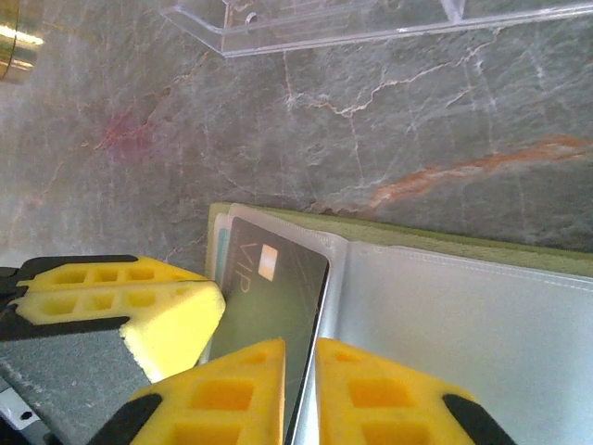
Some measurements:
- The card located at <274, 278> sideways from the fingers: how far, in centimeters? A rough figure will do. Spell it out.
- one centimetre left
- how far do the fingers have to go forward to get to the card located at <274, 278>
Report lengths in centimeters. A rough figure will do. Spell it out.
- four centimetres
